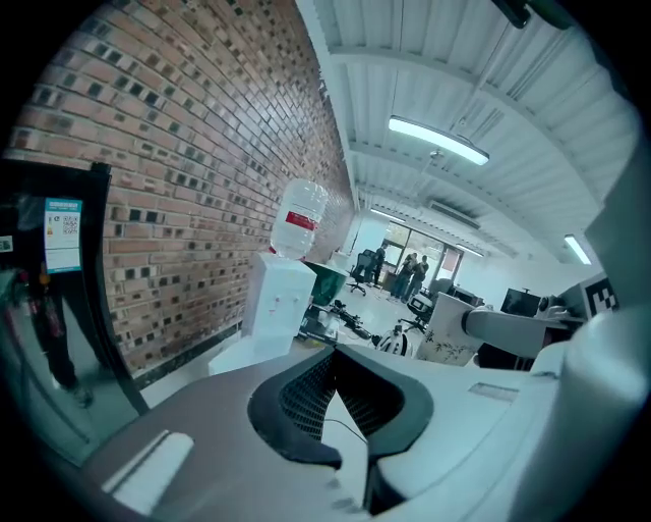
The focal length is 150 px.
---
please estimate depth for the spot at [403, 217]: 4.68 meters
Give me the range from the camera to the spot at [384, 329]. 2.30 meters
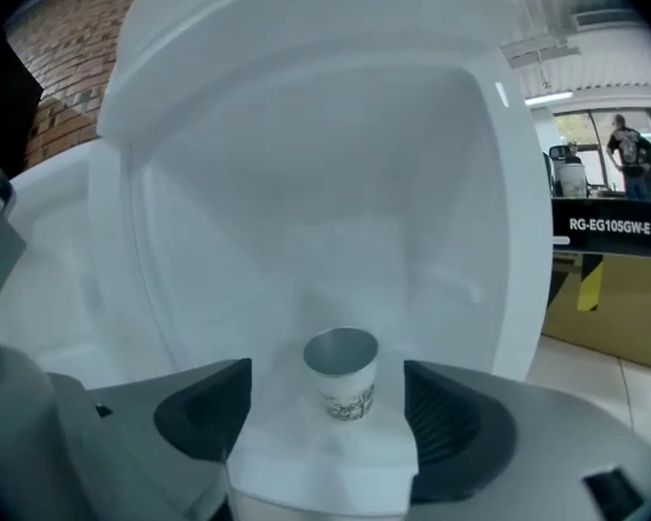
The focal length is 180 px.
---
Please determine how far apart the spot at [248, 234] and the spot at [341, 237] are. 0.15 meters
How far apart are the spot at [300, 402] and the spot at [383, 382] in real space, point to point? 0.13 meters
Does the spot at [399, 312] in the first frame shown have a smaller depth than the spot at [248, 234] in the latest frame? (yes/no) no
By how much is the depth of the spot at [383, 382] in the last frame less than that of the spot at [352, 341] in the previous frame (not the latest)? 1.47 meters
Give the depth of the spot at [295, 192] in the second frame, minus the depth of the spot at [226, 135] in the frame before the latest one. -0.28 meters
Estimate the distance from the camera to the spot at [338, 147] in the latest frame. 0.22 meters
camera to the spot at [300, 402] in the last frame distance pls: 0.23 meters
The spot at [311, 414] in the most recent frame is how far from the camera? 0.22 meters
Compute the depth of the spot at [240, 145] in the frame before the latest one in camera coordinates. 0.64 meters
